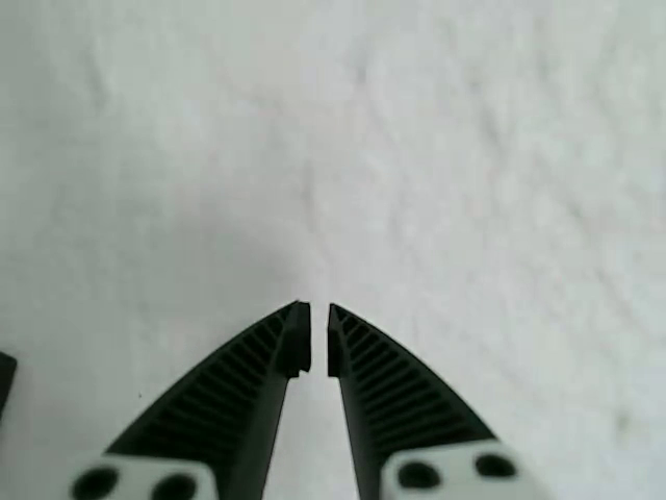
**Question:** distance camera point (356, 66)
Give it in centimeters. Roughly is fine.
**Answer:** 14 cm

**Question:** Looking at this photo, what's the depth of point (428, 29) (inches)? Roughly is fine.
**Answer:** 5 in

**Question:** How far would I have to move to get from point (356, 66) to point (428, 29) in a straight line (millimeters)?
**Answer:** 22 mm

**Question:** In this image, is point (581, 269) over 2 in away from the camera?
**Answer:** yes

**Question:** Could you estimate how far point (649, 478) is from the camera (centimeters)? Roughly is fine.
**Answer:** 15 cm

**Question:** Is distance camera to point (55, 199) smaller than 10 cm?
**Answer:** no

